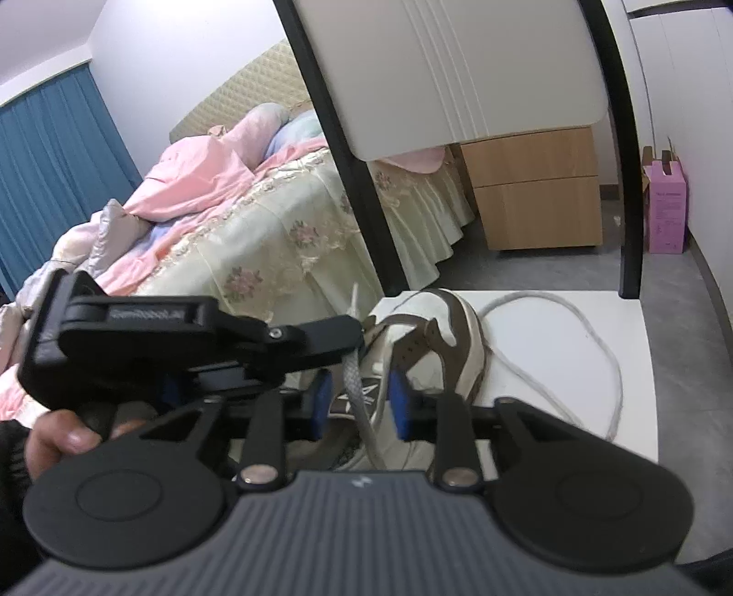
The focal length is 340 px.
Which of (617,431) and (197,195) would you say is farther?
(197,195)

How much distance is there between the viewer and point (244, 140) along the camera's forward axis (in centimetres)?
103.5

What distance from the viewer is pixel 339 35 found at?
30.1cm

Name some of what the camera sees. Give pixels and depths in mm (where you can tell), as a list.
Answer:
- lace (355, 394)
- table (565, 348): 279 mm
- pink box (667, 216)
- wooden nightstand (536, 202): 901 mm
- shoe (440, 339): 273 mm
- bed (229, 229): 524 mm

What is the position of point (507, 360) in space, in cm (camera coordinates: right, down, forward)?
(13.8, 6.1, 29.5)

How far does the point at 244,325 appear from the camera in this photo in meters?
0.143

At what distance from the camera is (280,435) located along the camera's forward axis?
0.068 meters

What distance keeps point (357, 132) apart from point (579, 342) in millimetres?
330

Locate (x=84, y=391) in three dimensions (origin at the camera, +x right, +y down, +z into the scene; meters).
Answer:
(-0.143, 0.050, 0.130)

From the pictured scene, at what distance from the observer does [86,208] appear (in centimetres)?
216.8

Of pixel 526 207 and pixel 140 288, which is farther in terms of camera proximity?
pixel 526 207

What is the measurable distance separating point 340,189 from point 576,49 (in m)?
0.534

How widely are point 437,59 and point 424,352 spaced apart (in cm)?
27.6

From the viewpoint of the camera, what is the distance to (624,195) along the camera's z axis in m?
0.240

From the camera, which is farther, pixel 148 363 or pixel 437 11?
pixel 437 11

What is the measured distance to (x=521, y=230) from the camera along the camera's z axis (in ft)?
3.246

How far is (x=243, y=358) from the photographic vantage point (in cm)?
14.4

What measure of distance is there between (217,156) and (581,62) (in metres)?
0.900
